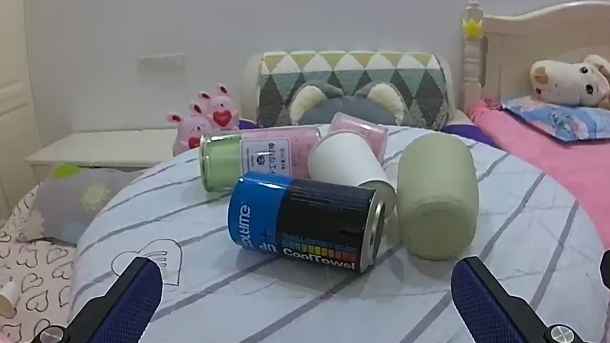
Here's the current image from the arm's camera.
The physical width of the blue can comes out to 5.9 centimetres.
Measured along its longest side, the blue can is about 11.5 centimetres.
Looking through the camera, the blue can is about 23.9 centimetres away.
